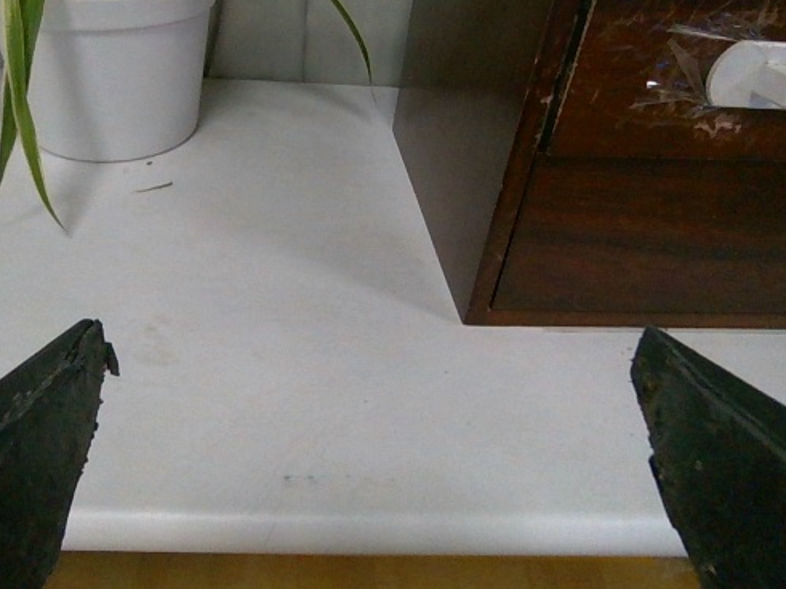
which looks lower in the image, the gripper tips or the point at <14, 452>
The point at <14, 452>
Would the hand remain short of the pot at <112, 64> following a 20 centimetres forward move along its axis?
Yes
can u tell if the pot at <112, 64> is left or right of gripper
Left
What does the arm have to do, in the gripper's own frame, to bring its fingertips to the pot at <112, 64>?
Left by 14.2 centimetres, down by 5.7 centimetres, forward by 35.9 centimetres
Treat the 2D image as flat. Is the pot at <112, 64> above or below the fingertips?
Above
